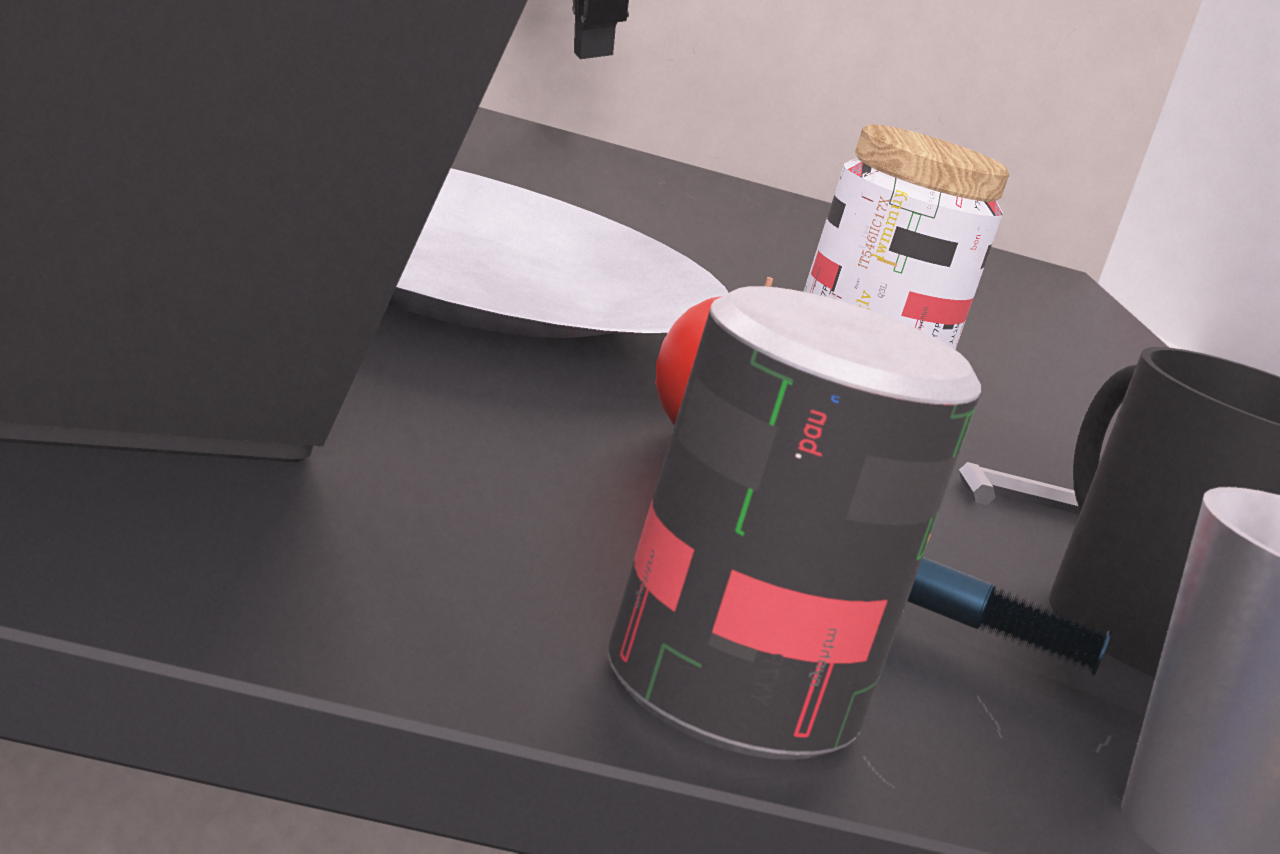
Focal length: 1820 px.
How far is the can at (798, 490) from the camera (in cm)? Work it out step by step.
Physical size ≈ 12.5 cm
Endpoints: (714, 744), (859, 307)
Apparent size = sqrt((859 - 714)^2 + (744 - 307)^2) = 460 px
Depth = focal length * physical size / apparent size = 1820 * 12.5 / 460 = 49.5 cm
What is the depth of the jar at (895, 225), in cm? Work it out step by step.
Physical size ≈ 7.4 cm
Endpoints: (831, 203), (986, 257)
Apparent size = sqrt((986 - 831)^2 + (257 - 203)^2) = 164 px
Depth = focal length * physical size / apparent size = 1820 * 7.4 / 164 = 82.1 cm
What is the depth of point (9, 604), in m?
0.45
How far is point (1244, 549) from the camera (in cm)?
46.3
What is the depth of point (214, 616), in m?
0.47
